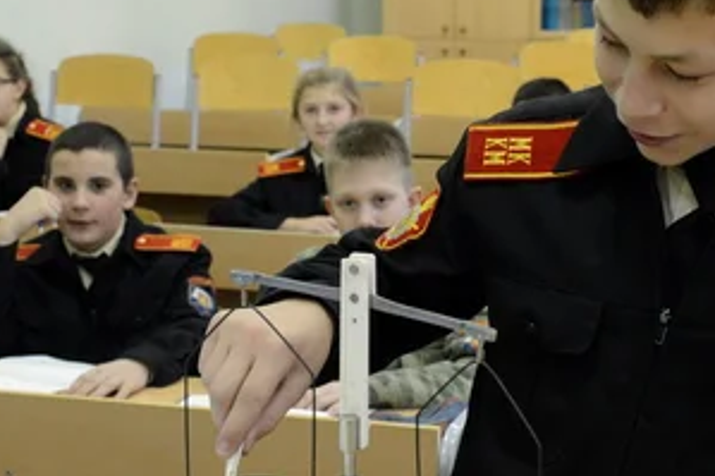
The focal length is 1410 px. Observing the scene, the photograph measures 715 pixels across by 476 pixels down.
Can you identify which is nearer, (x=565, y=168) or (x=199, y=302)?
(x=565, y=168)

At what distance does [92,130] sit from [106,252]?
1.02ft

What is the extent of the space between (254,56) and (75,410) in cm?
449

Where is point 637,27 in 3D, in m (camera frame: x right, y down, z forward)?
(0.19, -0.15, 0.96)

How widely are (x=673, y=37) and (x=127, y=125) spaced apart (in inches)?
193

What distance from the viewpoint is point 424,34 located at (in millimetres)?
9038

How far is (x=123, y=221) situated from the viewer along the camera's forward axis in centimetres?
298

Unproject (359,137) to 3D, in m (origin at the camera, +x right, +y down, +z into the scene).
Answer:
(0.01, -0.22, 3.02)

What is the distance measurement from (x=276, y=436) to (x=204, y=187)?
3.10 metres

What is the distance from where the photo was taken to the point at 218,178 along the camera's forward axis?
469cm

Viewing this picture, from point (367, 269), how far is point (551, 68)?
532cm

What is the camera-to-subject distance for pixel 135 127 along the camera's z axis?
572 cm

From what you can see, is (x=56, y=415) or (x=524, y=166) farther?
(x=56, y=415)

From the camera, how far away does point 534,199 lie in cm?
120

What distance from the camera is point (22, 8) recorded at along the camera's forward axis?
574 centimetres

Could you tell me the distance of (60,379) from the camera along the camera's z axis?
2.13 m

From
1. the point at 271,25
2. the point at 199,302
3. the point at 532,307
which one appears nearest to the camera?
the point at 532,307

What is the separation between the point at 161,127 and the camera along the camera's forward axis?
584 cm

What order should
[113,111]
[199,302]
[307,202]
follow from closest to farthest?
[199,302], [307,202], [113,111]

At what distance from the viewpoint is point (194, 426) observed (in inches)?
65.9

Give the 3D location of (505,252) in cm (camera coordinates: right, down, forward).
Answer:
(13, 1, 121)

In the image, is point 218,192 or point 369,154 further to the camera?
point 218,192

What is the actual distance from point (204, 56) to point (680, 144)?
19.6ft
